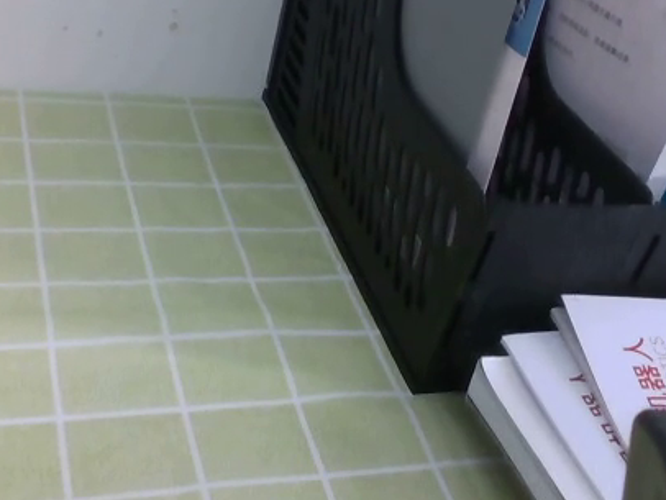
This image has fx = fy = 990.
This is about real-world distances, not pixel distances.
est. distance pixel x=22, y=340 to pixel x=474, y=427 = 7.8 in.
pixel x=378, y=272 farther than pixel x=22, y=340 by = 2.7 in.
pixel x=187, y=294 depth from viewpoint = 18.6 in.
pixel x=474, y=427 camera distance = 17.4 in.
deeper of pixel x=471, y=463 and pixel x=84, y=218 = Pixel x=84, y=218.
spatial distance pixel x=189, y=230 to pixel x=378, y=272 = 4.0 in.
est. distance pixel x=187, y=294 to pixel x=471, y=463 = 6.0 in.
